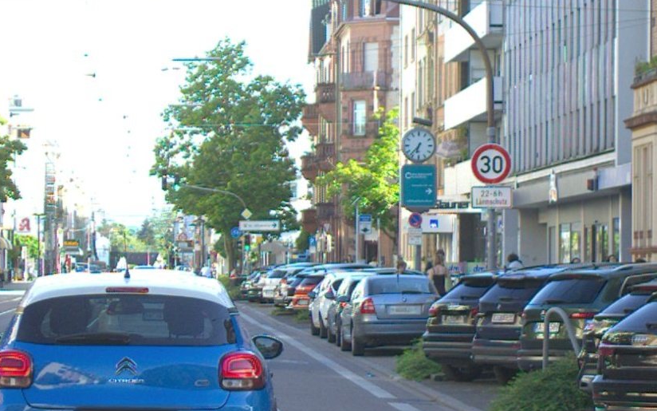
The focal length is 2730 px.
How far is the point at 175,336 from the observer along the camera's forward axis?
14.8m

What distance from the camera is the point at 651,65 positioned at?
73.9 meters

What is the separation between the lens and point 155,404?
576 inches

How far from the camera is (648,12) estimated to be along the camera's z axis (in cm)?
7393
